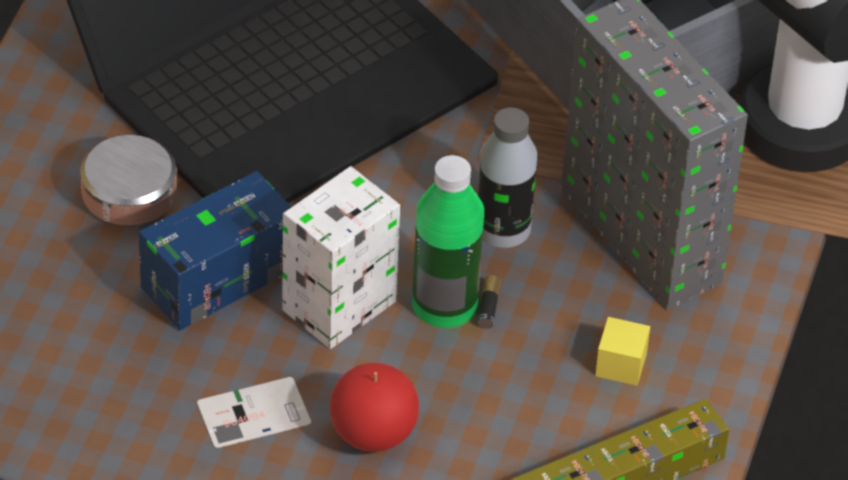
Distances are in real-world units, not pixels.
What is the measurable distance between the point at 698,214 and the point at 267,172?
0.408 metres

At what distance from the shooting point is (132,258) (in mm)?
3181

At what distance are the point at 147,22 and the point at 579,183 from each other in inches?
16.92

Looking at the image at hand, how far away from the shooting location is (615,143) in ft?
10.228

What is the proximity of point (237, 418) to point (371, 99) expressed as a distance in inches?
15.03

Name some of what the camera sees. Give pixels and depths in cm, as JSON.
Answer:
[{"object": "bottle", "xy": [448, 247], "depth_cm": 306.0}, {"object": "laptop", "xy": [275, 81], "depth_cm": 331.2}]

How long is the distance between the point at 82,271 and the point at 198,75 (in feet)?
0.810

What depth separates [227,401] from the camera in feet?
10.098

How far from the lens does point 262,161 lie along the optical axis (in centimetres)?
324.6

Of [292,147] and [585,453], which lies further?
[292,147]

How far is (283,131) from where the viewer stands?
3271mm

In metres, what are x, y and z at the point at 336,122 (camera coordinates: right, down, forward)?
(-0.080, -0.107, 3.281)

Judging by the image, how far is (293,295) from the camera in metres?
3.117

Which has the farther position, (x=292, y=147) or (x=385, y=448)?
(x=292, y=147)

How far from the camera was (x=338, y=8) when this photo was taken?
11.077 feet

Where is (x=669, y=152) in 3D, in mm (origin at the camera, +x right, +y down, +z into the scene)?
(207, -74, 3036)

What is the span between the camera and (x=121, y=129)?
10.768ft
